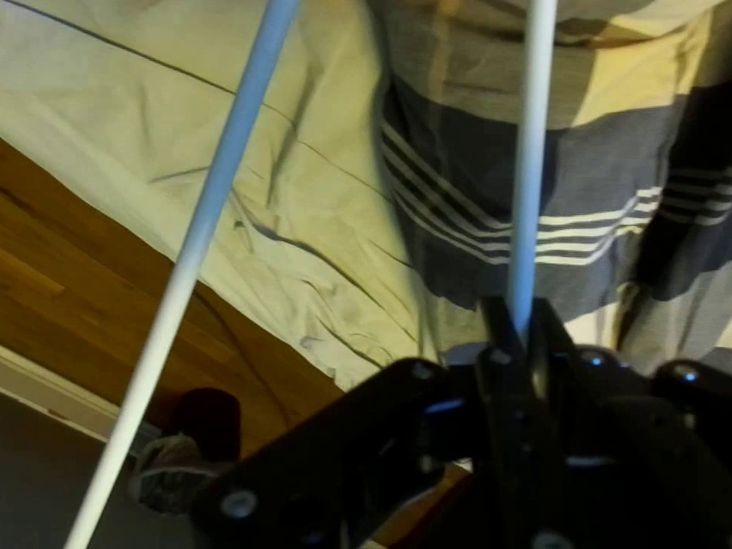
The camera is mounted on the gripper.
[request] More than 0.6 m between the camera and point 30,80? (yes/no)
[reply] No
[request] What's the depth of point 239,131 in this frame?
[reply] About 0.162 m
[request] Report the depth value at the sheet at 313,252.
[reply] About 0.478 m
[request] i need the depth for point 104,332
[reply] About 1.491 m
